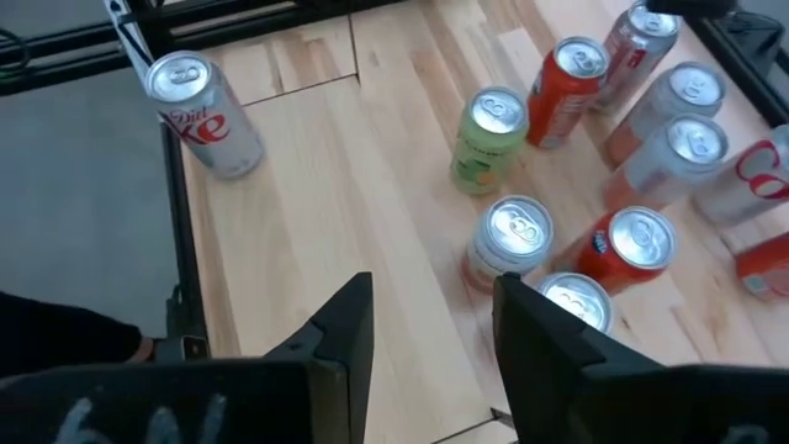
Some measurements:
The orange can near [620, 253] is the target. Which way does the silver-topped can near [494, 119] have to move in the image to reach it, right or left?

Right.

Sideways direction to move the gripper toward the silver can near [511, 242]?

Right.

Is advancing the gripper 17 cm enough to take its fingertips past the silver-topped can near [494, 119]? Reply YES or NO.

NO.

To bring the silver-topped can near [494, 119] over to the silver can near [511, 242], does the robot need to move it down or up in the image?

Down.

